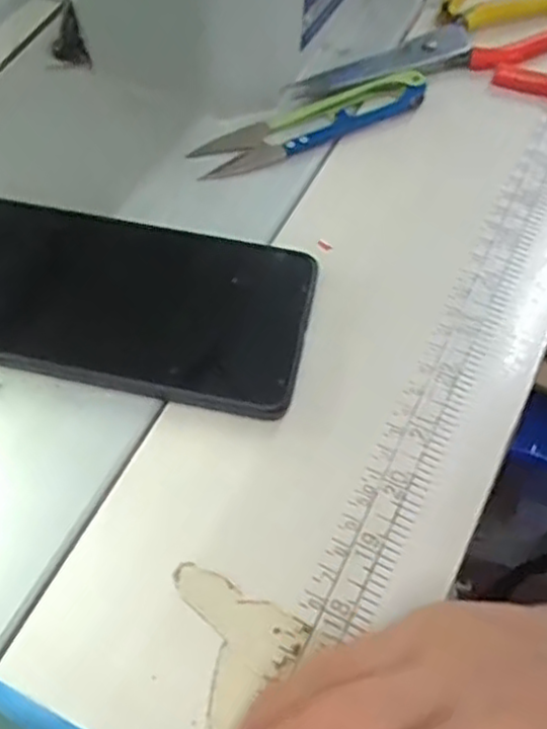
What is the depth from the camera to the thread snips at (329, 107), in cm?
35.2
